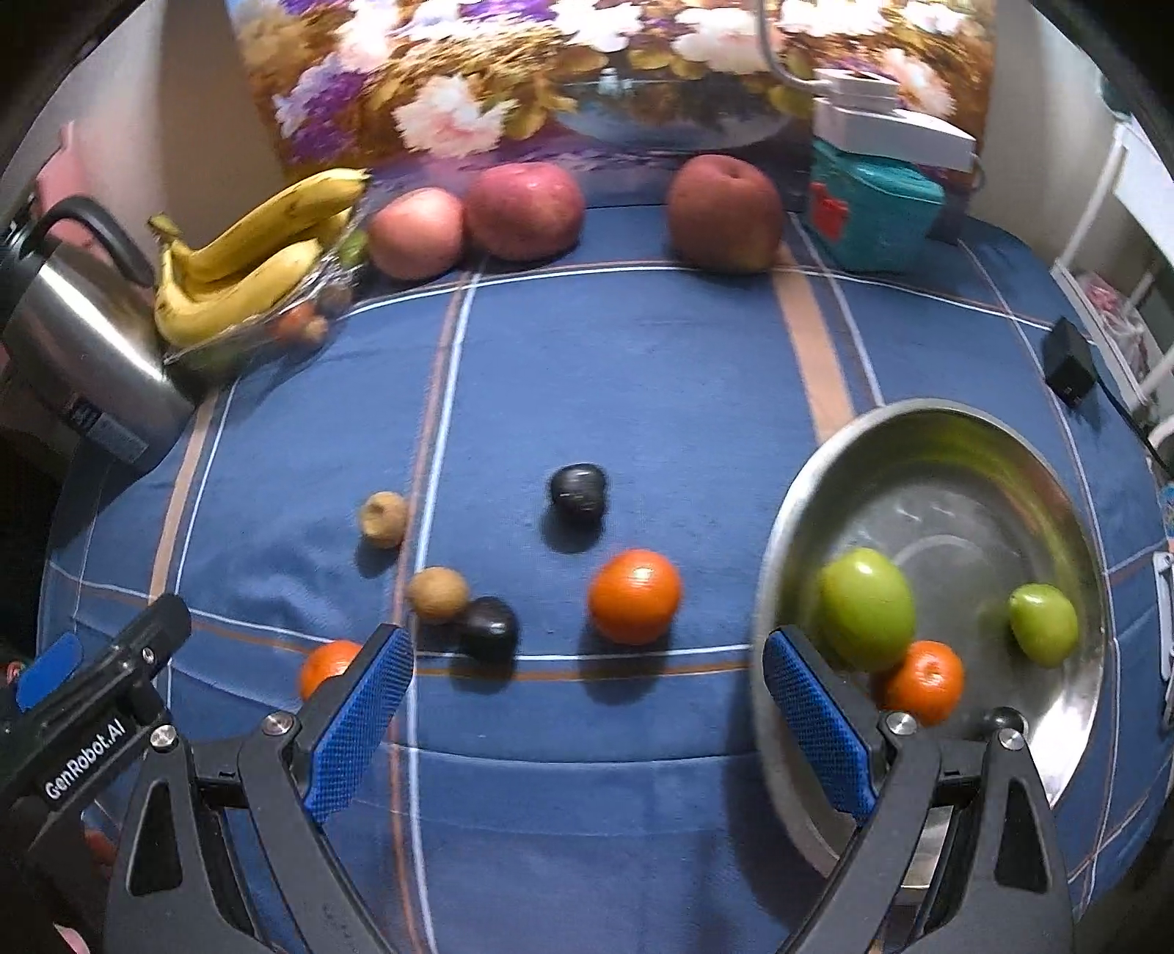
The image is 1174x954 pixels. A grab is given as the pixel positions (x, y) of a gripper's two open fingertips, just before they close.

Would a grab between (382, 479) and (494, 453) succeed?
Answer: No

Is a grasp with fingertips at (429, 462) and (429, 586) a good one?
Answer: No

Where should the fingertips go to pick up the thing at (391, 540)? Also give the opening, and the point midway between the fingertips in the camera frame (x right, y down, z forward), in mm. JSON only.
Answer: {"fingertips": [[367, 564], [418, 485]], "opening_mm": 47, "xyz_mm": [-93, 10, 204]}

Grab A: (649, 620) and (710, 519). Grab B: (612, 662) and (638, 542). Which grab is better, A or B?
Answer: B

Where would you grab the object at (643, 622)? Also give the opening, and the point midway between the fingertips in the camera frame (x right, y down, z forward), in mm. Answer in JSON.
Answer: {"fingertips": [[563, 602], [703, 601]], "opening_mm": 56, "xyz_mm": [19, 40, 176]}

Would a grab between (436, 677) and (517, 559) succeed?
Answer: Yes

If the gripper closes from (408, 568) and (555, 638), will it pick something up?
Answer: Yes

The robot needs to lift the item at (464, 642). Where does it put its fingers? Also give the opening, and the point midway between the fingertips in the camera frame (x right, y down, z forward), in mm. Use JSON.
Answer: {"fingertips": [[442, 664], [497, 569]], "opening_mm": 48, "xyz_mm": [-49, 48, 183]}

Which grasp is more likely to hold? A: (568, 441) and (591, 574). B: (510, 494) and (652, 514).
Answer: B

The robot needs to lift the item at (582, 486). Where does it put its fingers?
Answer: [[528, 514], [632, 483]]

